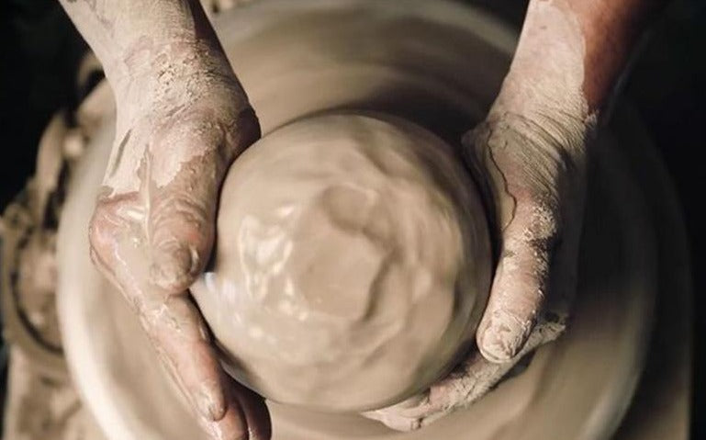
Which is farther out, the spot at pixel column 637, row 165 or the spot at pixel column 327, row 195? Format: JSON
Answer: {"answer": "spot at pixel column 637, row 165"}
Tell me how far into the scene the smooth clay dome at column 346, row 263 sits, measured from the camera. [millimetres] Format: JSON
Answer: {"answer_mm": 692}
How far away does the spot at pixel column 323, row 195 sit from the point where this was shot, in millimetres? Format: JSON
Answer: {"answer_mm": 699}
camera to the spot at pixel column 351, row 146 distance pls
[millimetres] Format: JSON
Answer: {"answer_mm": 716}
Report the point-to-point distance between the spot at pixel column 327, row 195 and the smooth clay dome at column 346, row 263. [millimetres] Format: JSON
Answer: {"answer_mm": 33}
